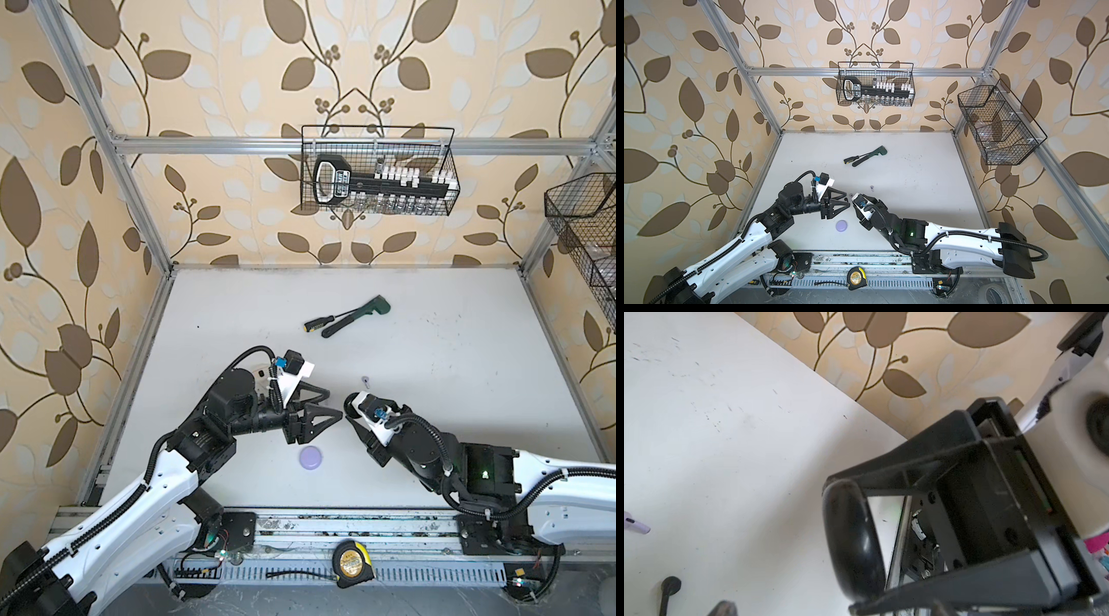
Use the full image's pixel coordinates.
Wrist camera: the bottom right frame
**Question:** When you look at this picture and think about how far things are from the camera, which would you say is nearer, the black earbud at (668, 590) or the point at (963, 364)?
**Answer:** black earbud at (668, 590)

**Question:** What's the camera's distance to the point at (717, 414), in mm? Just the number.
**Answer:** 431

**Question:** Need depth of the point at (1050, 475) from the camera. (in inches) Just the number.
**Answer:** 5.8

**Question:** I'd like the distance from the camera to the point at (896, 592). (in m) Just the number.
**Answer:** 0.125

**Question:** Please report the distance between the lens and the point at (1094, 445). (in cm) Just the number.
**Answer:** 10.2

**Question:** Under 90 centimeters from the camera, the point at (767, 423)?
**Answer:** yes

